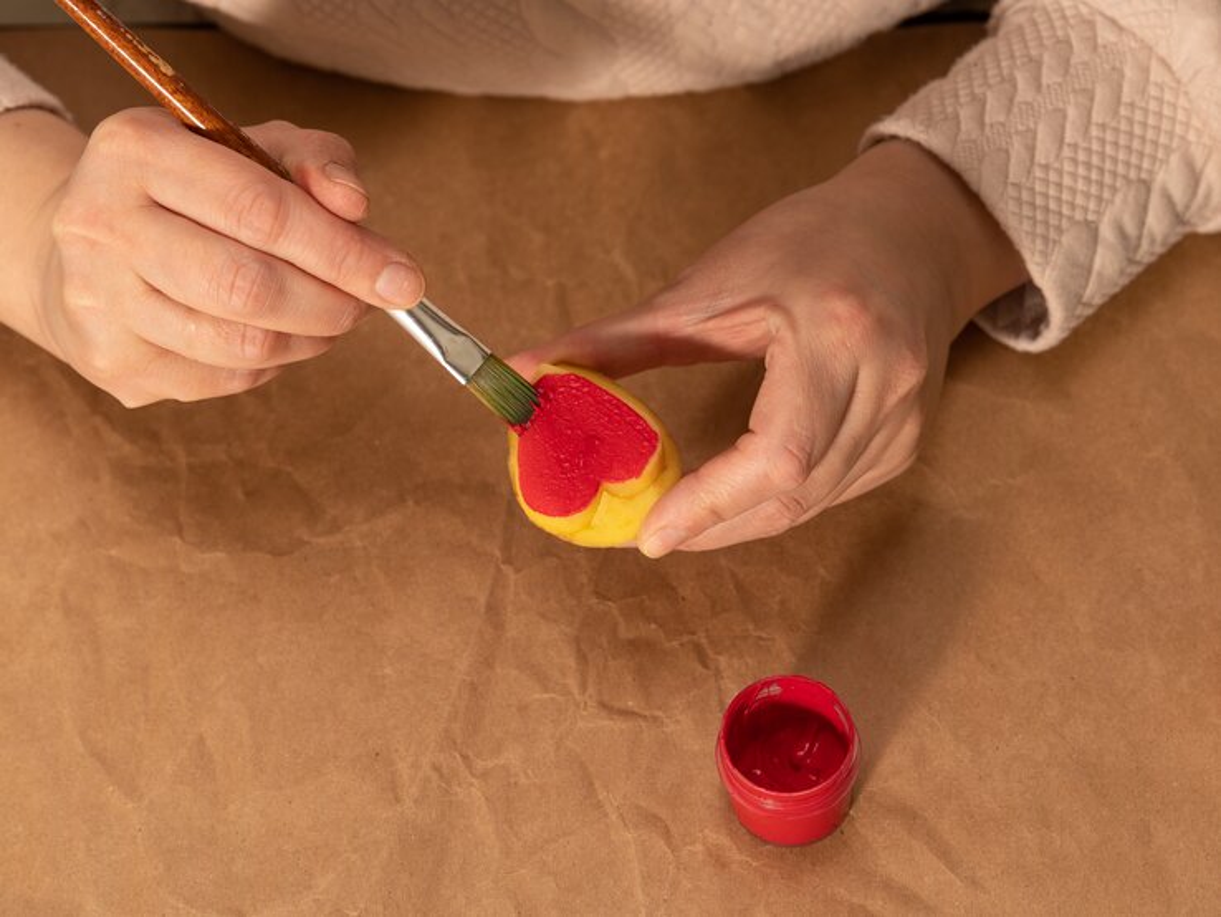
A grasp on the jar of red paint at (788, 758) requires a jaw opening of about 38 mm.
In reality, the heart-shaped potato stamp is 44 mm wide.
